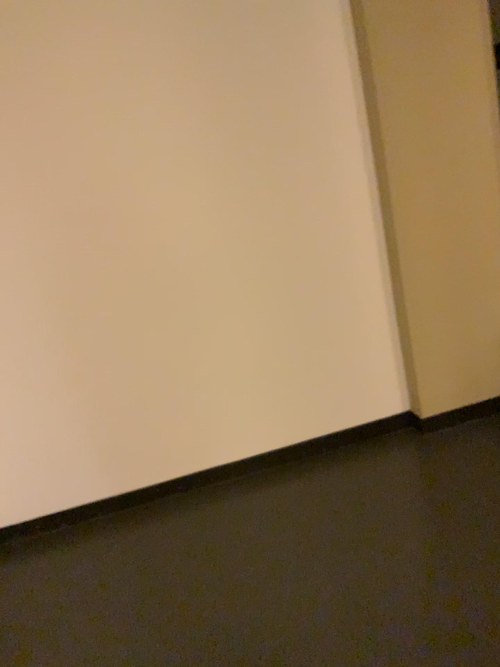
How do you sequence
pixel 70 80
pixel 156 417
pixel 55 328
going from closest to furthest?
1. pixel 70 80
2. pixel 55 328
3. pixel 156 417

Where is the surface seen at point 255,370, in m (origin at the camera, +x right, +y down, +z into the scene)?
(0.03, 0.22, 2.81)

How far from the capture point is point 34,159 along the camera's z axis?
2.39 m

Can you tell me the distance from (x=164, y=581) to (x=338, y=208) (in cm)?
183

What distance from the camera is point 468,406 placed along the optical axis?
118 inches

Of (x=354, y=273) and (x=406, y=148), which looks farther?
(x=354, y=273)

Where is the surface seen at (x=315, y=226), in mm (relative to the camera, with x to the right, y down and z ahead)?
(322, -483, 2721)

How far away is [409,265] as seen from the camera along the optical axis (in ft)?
8.94

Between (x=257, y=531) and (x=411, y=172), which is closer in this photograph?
(x=257, y=531)

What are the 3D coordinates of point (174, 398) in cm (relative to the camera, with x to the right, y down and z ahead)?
(-37, 36, 276)

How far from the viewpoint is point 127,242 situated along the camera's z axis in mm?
2551

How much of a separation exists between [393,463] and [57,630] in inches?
63.4

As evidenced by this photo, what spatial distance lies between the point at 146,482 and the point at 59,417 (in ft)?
1.79

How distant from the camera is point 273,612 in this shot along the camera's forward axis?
195 cm

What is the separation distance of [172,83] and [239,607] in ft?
6.99

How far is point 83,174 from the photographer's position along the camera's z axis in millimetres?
2447

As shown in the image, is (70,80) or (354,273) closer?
(70,80)

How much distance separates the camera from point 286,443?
294 cm

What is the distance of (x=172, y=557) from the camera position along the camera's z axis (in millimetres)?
2361

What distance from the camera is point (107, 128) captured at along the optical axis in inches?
95.5

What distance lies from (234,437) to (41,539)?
1035 mm

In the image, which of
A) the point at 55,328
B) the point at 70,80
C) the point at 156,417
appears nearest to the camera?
the point at 70,80

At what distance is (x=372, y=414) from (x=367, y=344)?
0.39m
